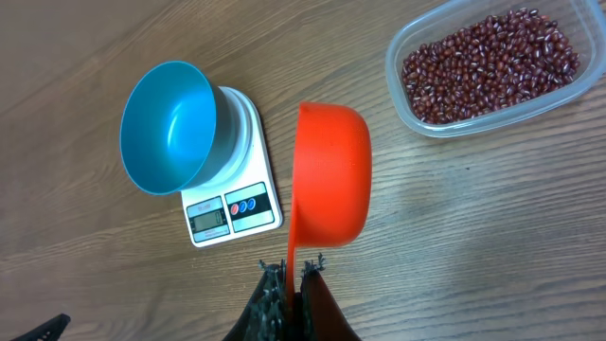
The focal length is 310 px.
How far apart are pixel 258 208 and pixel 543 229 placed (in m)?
0.31

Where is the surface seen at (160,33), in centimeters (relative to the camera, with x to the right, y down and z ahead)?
(-25.5, -24.7, 55.6)

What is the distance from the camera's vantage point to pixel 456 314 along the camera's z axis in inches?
12.21

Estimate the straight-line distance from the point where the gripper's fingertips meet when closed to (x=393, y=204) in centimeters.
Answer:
27.5

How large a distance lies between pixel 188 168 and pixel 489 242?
1.228 ft

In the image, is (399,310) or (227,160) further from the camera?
(227,160)

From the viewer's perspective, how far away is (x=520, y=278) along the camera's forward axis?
0.29m

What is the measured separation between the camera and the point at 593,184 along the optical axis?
275mm

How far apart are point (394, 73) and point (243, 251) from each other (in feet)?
0.98

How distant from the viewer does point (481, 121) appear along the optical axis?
0.26m

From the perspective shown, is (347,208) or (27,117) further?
(27,117)

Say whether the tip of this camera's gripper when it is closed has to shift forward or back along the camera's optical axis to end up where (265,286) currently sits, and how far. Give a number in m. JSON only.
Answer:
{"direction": "back", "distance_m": 0.019}

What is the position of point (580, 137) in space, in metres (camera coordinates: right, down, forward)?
(0.260, -0.029, 0.282)

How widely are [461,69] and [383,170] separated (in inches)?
5.13

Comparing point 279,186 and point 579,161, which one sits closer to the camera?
point 579,161

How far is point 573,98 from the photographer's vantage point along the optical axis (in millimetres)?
235

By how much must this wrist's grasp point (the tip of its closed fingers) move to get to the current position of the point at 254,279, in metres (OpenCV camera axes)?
(-0.063, 0.116, 0.322)

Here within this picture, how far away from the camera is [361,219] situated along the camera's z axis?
0.10m

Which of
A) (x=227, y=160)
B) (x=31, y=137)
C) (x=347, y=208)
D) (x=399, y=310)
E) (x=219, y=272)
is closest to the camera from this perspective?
(x=347, y=208)

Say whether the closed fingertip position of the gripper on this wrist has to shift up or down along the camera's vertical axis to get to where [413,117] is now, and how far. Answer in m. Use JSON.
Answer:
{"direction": "up", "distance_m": 0.081}

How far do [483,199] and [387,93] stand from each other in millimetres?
156

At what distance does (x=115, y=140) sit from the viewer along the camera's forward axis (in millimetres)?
580

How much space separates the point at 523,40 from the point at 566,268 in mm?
210

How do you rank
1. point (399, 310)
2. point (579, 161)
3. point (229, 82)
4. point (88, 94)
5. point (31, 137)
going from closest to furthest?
1. point (579, 161)
2. point (399, 310)
3. point (229, 82)
4. point (88, 94)
5. point (31, 137)

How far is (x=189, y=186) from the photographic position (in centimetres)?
36.4

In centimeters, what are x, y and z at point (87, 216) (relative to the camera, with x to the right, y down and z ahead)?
(-41.5, 9.2, 59.3)

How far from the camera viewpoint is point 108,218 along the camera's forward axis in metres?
0.56
